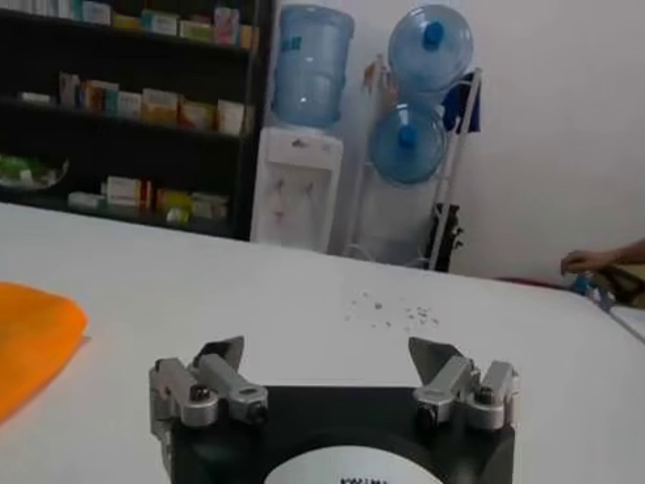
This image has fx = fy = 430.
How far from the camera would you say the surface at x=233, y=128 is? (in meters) Approximately 1.6m.
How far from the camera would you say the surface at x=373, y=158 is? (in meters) Approximately 1.5m.
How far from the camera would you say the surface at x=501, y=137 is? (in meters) Approximately 1.8m.
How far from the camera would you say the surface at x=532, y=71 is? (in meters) Approximately 1.8m.
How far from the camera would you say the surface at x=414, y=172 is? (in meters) Approximately 1.5m.
